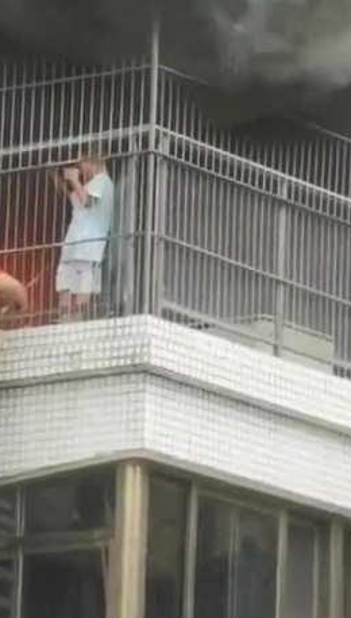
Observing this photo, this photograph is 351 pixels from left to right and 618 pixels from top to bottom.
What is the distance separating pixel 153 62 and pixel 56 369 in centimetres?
197

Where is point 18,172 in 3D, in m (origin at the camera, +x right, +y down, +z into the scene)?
(-0.97, -0.84, 20.14)

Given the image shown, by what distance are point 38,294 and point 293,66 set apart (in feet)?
6.98

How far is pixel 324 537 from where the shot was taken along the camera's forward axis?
65.2 feet

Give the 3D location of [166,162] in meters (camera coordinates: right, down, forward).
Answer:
(-0.05, -0.88, 19.69)

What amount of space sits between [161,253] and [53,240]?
834mm

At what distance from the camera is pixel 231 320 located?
20.0 m

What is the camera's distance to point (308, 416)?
19.8 m

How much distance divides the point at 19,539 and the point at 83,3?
133 inches

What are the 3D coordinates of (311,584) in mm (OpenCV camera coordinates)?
(819, 1667, 19784)

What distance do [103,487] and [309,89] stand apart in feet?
10.2

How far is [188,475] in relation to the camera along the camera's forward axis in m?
19.1

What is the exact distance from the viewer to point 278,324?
20.2m

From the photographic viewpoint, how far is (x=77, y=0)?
66.1 feet

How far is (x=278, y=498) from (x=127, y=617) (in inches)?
53.0

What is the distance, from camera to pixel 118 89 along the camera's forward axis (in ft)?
65.7

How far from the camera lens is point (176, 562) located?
19035mm

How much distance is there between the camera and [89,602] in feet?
62.1
